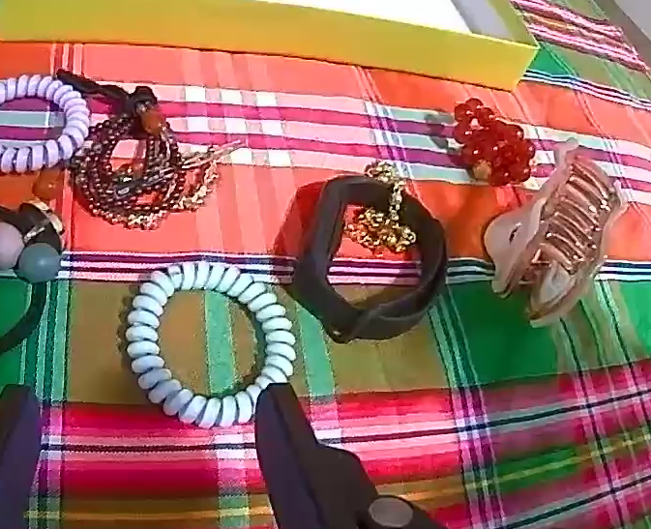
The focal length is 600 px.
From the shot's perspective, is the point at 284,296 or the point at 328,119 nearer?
the point at 284,296

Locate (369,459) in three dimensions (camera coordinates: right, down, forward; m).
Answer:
(0.016, 0.061, 0.181)

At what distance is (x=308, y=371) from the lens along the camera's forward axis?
189 mm

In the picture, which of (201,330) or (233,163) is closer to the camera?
(201,330)

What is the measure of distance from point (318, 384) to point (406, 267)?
6.3 centimetres

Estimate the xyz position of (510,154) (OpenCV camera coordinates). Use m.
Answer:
(0.088, -0.049, 0.264)

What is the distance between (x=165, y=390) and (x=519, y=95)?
0.870 ft

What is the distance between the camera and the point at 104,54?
0.23 m

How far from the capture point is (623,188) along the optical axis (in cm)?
32.0

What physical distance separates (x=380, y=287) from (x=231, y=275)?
0.06m

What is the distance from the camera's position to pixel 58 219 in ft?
0.56

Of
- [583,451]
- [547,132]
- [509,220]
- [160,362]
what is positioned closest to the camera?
[160,362]

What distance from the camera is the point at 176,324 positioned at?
183mm

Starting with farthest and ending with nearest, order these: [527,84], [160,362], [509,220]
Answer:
[527,84] → [509,220] → [160,362]

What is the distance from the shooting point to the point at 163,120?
20.9cm

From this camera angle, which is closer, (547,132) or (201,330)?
(201,330)

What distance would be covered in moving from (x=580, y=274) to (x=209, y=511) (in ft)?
0.49

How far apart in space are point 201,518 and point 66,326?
0.07 meters

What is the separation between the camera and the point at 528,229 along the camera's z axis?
208 millimetres

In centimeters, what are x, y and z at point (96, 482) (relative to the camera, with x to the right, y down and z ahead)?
(-6.0, 6.1, 14.7)

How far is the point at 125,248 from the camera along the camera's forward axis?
0.19 m

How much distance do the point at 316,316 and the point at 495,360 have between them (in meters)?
0.07

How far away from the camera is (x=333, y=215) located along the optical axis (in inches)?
8.17
